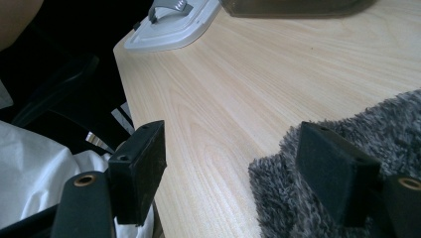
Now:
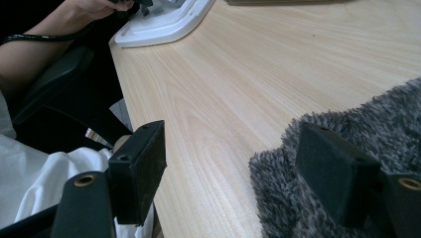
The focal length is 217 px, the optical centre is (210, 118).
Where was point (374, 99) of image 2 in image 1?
[367, 110]
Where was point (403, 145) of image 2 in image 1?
[393, 154]
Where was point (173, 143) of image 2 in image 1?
[175, 148]
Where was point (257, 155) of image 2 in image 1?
[256, 161]
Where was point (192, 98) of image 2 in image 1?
[194, 105]
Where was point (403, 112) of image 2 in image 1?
[393, 123]
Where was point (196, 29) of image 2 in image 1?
[199, 38]
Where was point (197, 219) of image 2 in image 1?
[198, 223]
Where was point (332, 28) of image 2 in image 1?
[329, 41]
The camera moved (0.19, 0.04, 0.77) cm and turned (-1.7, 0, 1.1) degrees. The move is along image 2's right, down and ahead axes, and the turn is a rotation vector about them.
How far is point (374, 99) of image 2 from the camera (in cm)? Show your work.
In image 1: (367, 110)
Lens distortion: small
Corrected for the turn = (367, 110) rotated by (1.7, 0, -1.1) degrees = (367, 101)
Parallax in x = 367 − 374 = -7 px, too small to triangulate
Depth by eye ≈ 11.1 cm
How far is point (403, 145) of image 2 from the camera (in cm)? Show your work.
In image 1: (393, 154)
Lens distortion: small
Corrected for the turn = (393, 154) rotated by (1.7, 0, -1.1) degrees = (393, 144)
Parallax in x = 393 − 403 = -10 px
Pixels from centre = 393 − 210 = 183 px
Depth = (focal length × move right − pixels from centre × move ahead) / parallax = (217 × 0.19 − 183 × 0.77) / (-10) = (41.23 − 140.91) / (-10) = -99.68 / (-10) = 10.0 cm
